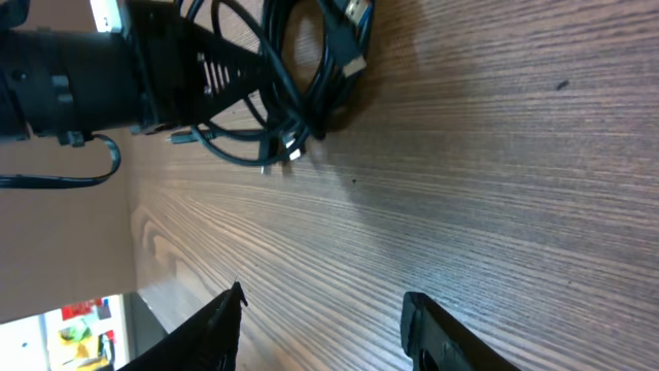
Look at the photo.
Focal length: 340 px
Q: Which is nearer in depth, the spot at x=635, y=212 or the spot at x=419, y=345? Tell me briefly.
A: The spot at x=419, y=345 is closest.
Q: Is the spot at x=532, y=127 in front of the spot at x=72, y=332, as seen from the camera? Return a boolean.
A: true
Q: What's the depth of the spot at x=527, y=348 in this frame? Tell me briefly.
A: Depth: 15.3 cm.
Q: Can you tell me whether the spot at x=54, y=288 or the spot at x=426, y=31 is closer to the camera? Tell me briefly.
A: The spot at x=426, y=31 is the nearer one.
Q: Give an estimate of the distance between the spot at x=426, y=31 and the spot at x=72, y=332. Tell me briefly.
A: They're about 231.3 cm apart.
